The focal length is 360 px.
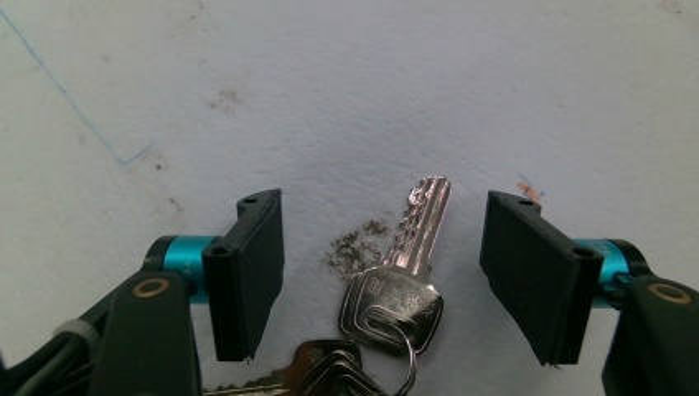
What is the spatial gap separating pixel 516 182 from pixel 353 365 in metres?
0.07

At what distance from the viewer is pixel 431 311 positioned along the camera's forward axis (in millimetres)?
101

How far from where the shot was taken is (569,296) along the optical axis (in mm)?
64

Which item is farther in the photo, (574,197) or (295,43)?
(295,43)

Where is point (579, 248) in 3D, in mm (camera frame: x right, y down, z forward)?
(42, 9, 66)

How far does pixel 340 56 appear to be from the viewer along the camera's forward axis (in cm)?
13.1

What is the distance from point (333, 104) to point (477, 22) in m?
0.06

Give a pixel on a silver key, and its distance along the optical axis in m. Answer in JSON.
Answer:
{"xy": [396, 297], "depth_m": 0.102}

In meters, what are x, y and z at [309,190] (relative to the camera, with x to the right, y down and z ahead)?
(-0.013, -0.002, 0.117)

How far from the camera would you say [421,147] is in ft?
0.39

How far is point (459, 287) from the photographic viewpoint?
0.350 ft

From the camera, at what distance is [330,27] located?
0.442 feet

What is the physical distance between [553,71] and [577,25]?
2.2 cm

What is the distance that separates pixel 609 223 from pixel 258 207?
10.5 centimetres

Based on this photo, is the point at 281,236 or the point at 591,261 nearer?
the point at 591,261

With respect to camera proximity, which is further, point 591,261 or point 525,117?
point 525,117

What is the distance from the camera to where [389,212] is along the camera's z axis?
0.11 meters

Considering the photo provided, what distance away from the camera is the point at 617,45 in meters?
0.13
